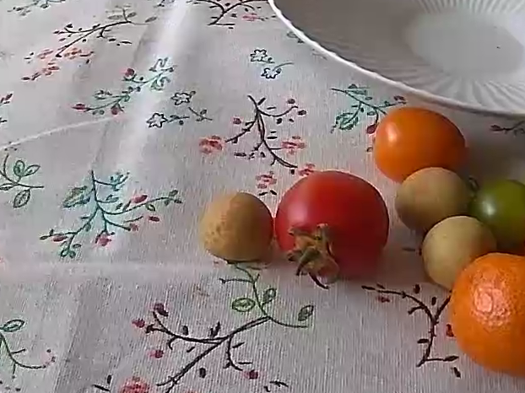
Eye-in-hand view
> To push the green fruit near (x=506, y=205) off the nearer of the photo's left and right edges, which side of it do I poke, left or right?
Left.
> If this photo were rotated 90 degrees clockwise, would the red tomato near (x=332, y=220) end up above or below the green fruit near (x=506, y=205)?
Above.
